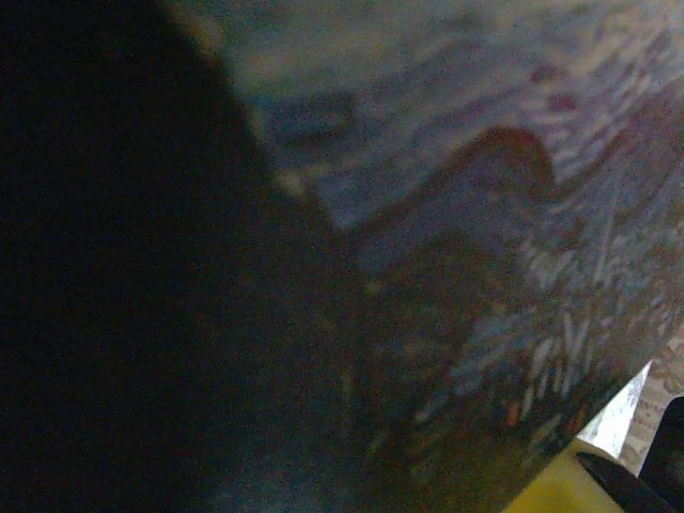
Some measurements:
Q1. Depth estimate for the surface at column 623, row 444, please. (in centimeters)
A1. 54.7

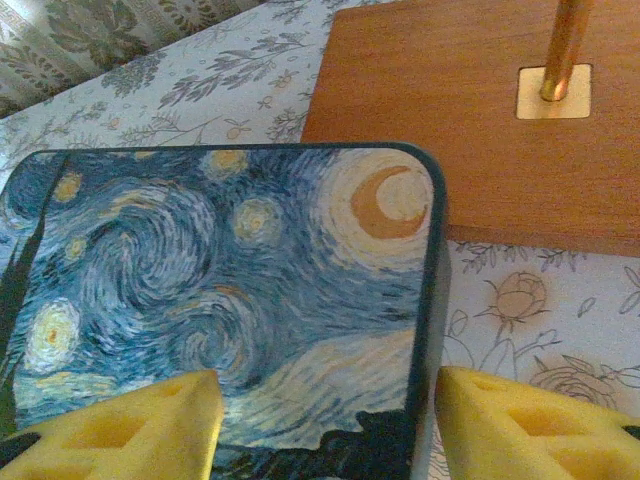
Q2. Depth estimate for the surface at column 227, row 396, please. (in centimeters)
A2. 9.6

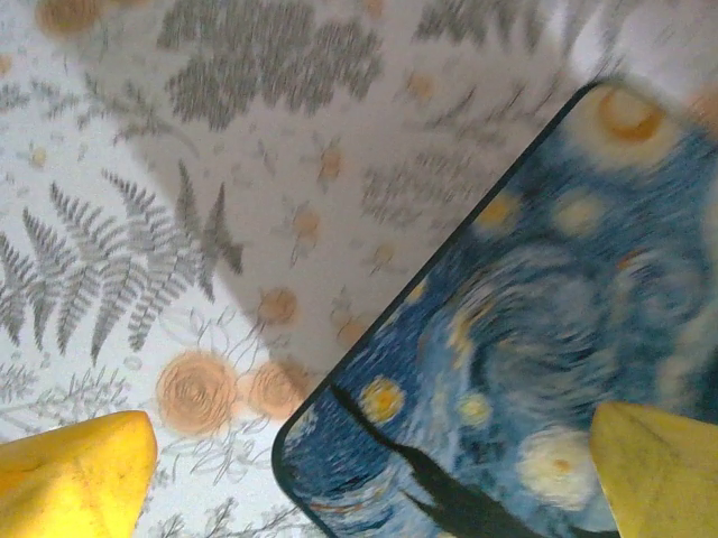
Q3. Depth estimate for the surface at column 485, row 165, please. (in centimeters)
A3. 22.1

